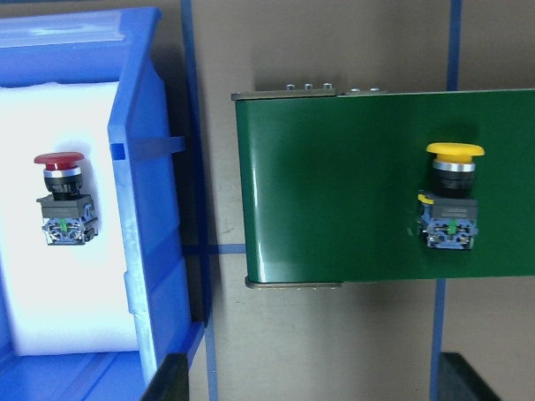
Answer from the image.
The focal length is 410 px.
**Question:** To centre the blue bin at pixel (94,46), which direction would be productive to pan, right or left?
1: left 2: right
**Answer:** 1

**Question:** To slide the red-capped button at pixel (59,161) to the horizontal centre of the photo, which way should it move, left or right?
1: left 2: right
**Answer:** 2

